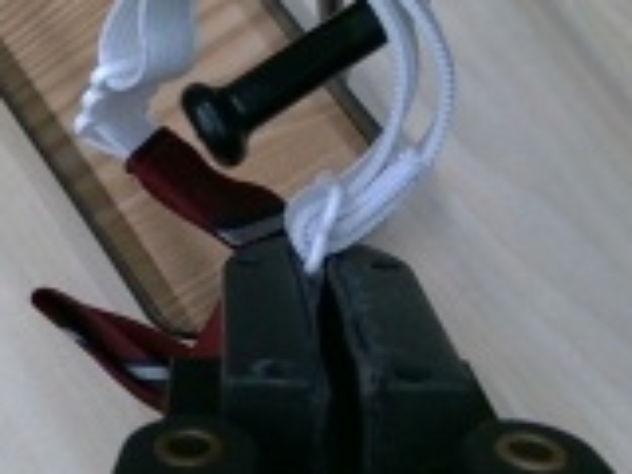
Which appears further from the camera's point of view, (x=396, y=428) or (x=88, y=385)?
(x=88, y=385)

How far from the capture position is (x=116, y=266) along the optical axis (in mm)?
302

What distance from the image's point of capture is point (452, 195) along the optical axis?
31.7 cm

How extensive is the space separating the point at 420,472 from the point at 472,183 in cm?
25.0

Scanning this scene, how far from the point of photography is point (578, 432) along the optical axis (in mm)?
306

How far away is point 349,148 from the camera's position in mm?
307

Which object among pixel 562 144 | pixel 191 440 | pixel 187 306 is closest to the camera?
pixel 191 440

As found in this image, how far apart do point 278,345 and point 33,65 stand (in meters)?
0.26

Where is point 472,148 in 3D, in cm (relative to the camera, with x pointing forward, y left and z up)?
(32.0, -5.5, 3.2)

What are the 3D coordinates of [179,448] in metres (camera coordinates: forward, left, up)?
(0.071, 0.012, -0.018)

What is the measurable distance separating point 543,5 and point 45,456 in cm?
24.5

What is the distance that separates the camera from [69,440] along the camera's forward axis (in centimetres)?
29.9

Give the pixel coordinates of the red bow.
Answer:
(187,183)

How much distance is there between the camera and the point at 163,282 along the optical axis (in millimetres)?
299

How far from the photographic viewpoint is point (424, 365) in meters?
0.08

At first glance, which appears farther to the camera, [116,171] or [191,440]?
[116,171]

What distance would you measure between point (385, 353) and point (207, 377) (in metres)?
0.02

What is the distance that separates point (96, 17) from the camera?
0.31 m
